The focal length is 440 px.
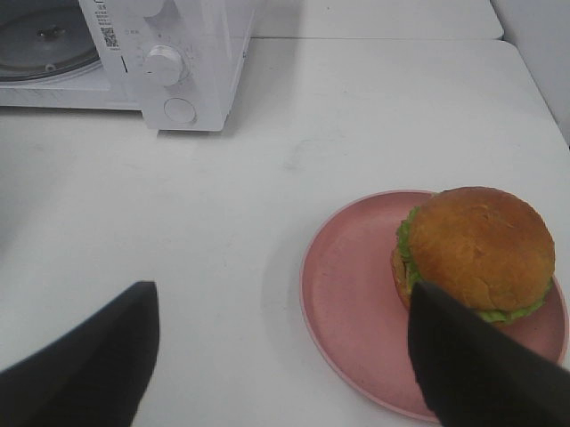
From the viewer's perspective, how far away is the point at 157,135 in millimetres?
552

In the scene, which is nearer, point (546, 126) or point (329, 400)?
point (329, 400)

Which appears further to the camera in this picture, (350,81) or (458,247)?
(350,81)

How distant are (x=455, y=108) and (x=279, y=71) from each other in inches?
9.66

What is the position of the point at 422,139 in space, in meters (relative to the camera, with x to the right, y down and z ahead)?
(0.163, -0.068, 0.530)

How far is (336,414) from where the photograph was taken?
1.078 feet

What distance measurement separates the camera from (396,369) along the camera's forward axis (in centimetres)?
34.3

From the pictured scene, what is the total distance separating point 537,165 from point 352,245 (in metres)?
0.243

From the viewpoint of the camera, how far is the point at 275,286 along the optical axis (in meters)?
0.402

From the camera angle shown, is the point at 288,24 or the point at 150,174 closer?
the point at 150,174

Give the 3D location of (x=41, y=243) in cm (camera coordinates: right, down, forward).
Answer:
(-24.2, 4.7, 44.5)

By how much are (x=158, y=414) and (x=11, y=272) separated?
0.207 m

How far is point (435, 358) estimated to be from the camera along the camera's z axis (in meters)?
0.104

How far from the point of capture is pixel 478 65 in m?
0.631

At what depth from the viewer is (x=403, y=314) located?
0.373 m

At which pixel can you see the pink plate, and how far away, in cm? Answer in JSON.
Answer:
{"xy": [357, 294], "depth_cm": 38.6}

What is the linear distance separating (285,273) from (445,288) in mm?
148

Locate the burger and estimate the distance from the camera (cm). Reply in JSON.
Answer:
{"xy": [474, 252], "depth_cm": 30.5}

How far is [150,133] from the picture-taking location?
0.554 meters
